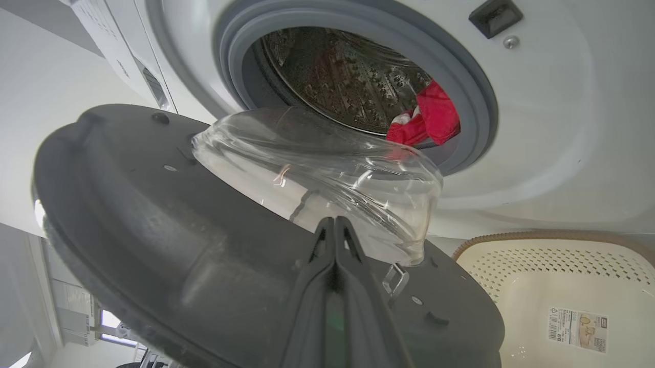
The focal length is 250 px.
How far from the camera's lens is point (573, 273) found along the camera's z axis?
0.397 meters

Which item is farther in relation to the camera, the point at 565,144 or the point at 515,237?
the point at 515,237

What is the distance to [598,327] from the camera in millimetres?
361

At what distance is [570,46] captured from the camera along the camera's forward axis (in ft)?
0.450

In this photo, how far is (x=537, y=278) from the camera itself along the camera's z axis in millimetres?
445

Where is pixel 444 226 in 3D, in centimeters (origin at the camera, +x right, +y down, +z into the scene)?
(26.0, 9.4, 54.2)

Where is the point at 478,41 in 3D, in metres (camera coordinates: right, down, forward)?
(0.102, -0.094, 0.163)

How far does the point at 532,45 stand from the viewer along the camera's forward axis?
148 mm

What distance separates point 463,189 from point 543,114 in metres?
0.195

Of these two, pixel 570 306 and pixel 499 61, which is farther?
pixel 570 306

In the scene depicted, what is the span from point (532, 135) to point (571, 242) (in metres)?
0.231

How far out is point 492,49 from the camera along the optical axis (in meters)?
0.165

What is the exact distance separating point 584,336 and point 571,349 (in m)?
0.032

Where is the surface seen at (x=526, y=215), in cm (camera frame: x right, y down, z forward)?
(29.5, 4.9, 35.9)

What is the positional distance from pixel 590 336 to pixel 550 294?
0.271 ft

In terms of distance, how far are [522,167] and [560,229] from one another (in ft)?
0.524

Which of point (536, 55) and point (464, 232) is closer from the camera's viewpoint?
point (536, 55)

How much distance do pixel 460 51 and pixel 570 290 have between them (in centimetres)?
49.3

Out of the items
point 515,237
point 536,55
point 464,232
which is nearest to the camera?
point 536,55

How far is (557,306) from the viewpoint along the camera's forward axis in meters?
0.425

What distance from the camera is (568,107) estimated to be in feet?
0.579

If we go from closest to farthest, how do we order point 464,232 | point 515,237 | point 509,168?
1. point 509,168
2. point 515,237
3. point 464,232

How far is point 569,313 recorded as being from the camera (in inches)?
15.93
